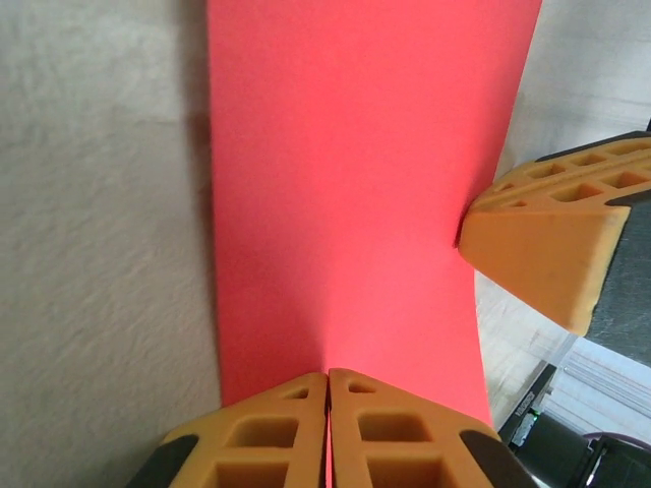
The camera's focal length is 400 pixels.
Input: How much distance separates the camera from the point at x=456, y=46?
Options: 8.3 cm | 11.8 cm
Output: 8.3 cm
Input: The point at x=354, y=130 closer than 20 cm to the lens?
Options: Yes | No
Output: Yes
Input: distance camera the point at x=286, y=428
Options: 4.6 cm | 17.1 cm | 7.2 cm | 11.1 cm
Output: 7.2 cm
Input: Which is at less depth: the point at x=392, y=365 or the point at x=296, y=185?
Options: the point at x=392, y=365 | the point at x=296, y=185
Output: the point at x=296, y=185
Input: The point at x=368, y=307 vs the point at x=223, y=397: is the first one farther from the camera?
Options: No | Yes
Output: Yes
